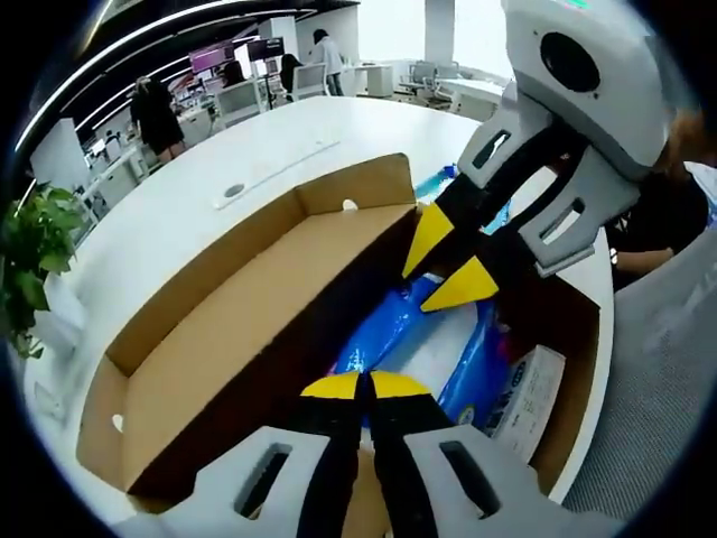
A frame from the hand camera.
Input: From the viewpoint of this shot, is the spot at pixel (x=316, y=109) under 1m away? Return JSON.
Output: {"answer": true}
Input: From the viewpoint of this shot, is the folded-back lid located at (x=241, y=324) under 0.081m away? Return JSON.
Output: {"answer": false}
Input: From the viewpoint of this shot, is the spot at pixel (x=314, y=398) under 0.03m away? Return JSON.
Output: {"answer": false}
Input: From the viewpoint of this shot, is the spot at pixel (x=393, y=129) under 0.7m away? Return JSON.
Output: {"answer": true}
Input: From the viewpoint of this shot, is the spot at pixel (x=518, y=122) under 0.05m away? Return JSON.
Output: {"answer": false}
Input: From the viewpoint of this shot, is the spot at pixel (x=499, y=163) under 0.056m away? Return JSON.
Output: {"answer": false}
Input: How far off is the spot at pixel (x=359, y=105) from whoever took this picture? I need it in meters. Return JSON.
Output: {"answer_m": 0.686}
